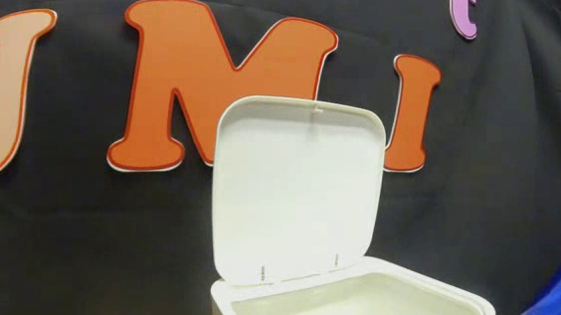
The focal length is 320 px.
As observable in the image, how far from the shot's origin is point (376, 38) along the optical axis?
60.0 cm

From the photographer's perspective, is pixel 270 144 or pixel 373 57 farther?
pixel 373 57

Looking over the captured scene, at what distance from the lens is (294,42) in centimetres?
52.2

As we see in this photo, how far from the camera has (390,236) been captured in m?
0.62

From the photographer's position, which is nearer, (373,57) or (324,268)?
(324,268)

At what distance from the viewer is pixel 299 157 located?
303 mm

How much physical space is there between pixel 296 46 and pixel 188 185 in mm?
321

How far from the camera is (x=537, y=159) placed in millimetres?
527

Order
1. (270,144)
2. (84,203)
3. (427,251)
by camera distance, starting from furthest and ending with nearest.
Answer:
(427,251)
(84,203)
(270,144)

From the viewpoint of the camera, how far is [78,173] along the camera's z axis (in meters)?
0.40

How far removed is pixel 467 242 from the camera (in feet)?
1.87

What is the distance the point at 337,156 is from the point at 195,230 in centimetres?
29.5

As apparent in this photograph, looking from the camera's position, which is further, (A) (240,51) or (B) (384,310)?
(A) (240,51)

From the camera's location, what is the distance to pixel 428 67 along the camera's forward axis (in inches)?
24.06

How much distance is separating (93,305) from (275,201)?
403 millimetres

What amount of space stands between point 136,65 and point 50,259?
0.36 metres

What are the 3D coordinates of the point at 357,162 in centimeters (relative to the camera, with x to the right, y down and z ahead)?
(8.1, 0.5, 33.0)

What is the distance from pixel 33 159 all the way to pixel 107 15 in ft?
0.85

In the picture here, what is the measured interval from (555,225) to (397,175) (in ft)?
1.36

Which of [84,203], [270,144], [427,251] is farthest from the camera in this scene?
[427,251]

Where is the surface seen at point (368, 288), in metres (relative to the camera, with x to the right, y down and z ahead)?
(0.103, 0.171, 0.330)

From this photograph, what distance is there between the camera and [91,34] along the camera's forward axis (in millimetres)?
375

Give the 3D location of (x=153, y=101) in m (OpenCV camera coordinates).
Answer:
(-0.185, -0.098, 0.438)
